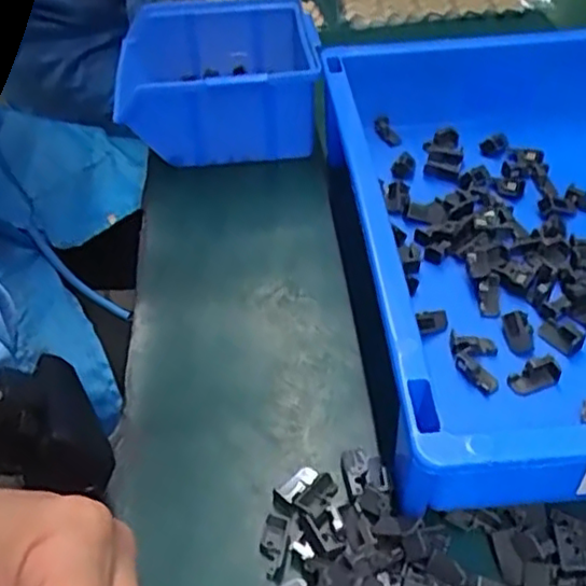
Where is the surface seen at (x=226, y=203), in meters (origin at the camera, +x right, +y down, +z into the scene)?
(-0.042, -0.057, 0.450)

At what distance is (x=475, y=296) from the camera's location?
1.181 ft

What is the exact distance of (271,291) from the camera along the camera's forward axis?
39.9 centimetres

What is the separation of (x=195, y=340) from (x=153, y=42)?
260 mm

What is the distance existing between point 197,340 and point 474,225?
6.52 inches

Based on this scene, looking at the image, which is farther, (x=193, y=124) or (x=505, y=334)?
(x=193, y=124)

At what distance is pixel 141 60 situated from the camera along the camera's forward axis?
52.1cm

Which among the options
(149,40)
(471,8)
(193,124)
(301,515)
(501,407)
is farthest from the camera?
(471,8)

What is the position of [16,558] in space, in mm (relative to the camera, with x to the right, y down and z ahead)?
(-72, 69, 182)

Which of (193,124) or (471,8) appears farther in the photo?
(471,8)

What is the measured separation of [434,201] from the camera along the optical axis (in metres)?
0.418

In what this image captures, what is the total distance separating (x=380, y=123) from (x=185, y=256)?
160 mm

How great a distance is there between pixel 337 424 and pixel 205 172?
215mm

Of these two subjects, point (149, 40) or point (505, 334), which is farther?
point (149, 40)

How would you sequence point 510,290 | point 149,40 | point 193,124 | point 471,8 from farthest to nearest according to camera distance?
point 471,8
point 149,40
point 193,124
point 510,290

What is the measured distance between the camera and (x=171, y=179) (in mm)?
462

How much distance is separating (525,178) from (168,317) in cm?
22.8

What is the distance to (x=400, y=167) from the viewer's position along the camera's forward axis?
43.3 centimetres

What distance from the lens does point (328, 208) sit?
0.448m

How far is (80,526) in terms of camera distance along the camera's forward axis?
18.6cm

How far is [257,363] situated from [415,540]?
0.125 m

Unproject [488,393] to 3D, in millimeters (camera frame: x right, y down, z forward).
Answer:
(89, 46, 319)

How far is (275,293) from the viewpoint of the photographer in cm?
39.7
